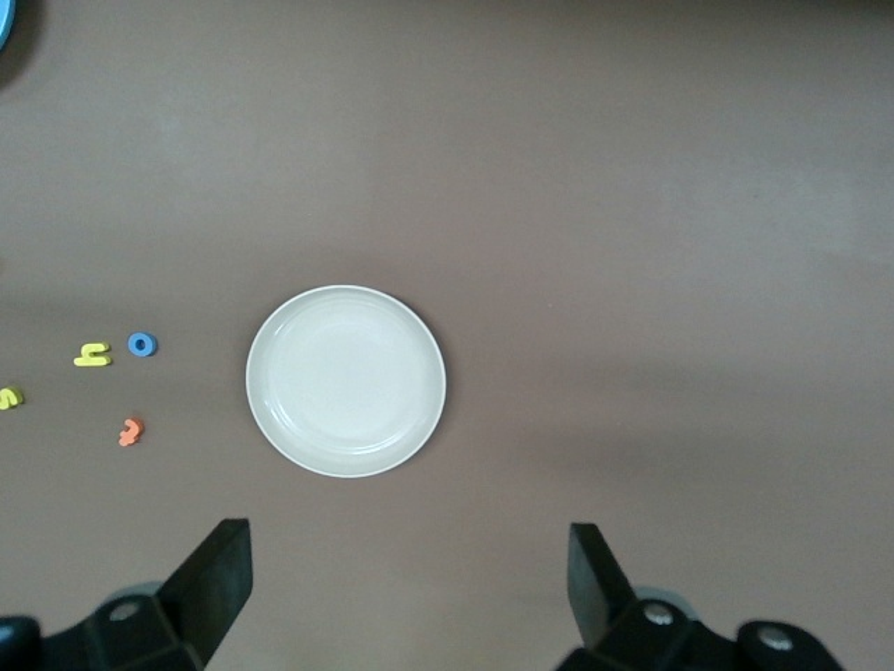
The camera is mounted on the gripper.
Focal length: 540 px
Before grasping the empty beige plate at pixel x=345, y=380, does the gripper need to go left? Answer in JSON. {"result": true}
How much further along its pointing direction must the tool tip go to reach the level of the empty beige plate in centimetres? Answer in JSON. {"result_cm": 39.3}
